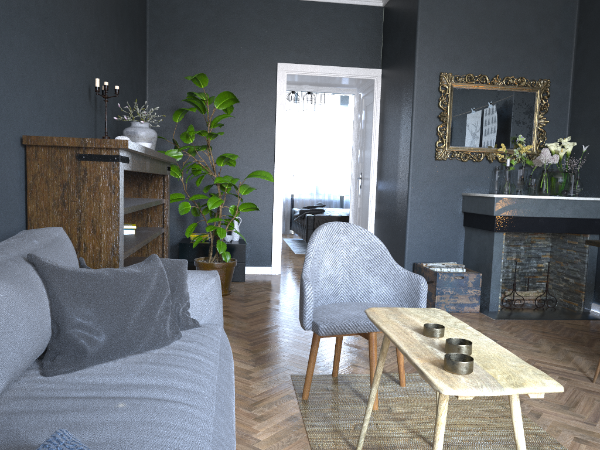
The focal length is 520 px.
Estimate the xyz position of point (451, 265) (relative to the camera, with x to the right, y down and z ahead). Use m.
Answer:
(1.31, 0.28, 4.49)

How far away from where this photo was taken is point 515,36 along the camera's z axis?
4.67 meters

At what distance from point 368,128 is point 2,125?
470 cm

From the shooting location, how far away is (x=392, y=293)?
2.63m

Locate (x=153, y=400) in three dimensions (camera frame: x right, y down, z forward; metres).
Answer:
(-0.39, 0.44, 1.37)

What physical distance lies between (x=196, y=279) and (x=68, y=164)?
31.7 inches

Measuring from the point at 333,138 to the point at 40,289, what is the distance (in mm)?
9035

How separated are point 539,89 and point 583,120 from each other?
462 mm

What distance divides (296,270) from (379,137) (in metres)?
1.78

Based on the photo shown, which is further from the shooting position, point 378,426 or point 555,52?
point 555,52

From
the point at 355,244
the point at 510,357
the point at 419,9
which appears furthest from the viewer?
the point at 419,9

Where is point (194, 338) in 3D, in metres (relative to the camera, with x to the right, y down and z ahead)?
(-0.39, 0.39, 1.94)

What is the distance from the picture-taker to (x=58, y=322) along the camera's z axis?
1525 millimetres

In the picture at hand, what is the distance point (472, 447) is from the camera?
2.01m

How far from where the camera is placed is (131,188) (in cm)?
415

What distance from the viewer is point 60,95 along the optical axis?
2810 mm

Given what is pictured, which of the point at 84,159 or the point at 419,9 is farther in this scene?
the point at 419,9

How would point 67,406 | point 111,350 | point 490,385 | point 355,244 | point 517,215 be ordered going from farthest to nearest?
point 517,215 → point 355,244 → point 111,350 → point 67,406 → point 490,385

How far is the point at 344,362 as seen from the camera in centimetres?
295

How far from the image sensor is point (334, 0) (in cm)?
555

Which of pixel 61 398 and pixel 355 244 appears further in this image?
pixel 355 244

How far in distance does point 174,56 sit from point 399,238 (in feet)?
9.78

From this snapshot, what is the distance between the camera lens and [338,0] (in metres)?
5.56
